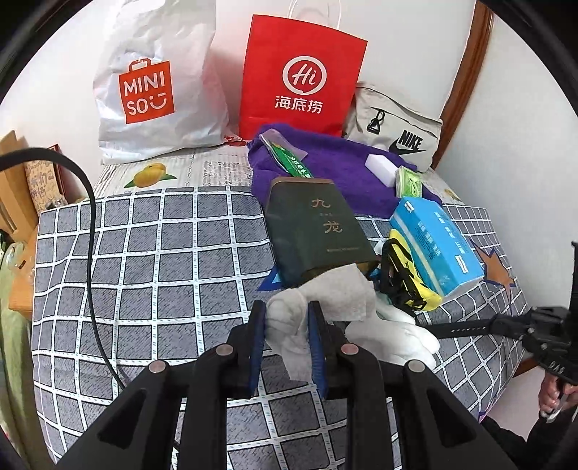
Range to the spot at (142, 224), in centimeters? Approx. 22.4 cm.
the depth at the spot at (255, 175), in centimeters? Approx. 24.3 cm.
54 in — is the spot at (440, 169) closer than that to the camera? Yes.
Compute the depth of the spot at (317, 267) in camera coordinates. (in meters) Approx. 0.171 m.
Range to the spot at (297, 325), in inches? Approx. 4.5 in.
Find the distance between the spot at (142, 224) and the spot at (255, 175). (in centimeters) Approx. 14.7 cm.
